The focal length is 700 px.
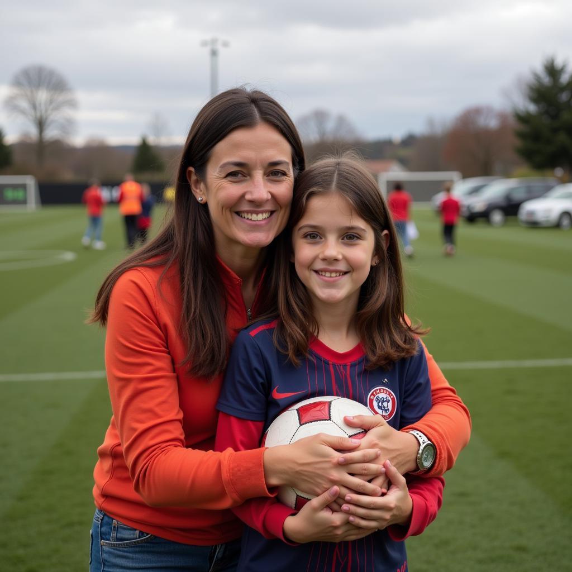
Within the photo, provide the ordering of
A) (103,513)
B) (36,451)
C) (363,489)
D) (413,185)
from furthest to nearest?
1. (413,185)
2. (36,451)
3. (103,513)
4. (363,489)

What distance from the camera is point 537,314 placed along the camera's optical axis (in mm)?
10844

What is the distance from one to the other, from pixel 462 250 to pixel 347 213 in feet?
64.4

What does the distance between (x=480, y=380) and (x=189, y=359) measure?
18.9 ft

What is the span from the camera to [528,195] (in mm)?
33125

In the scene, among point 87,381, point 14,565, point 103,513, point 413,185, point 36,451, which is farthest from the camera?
point 413,185

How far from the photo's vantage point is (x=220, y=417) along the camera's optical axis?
2086 mm

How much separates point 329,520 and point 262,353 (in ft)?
1.71

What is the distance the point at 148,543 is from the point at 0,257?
1853cm

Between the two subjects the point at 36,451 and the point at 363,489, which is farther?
the point at 36,451

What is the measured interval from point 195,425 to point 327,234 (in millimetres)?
727

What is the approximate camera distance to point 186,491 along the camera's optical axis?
1.90m

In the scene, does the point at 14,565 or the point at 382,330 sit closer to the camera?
the point at 382,330

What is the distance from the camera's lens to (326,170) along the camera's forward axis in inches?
91.6

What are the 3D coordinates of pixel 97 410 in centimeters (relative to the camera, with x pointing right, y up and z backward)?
(-174, -115, -649)

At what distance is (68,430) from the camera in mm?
5980

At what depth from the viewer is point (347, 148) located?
288 centimetres

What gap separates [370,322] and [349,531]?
0.69m

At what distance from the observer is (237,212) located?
222 cm

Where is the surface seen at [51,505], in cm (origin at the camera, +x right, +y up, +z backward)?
(-155, -145, -466)

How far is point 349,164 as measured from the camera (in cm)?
240

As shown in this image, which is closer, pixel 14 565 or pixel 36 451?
pixel 14 565

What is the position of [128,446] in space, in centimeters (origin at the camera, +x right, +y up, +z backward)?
(-44, -45, -196)
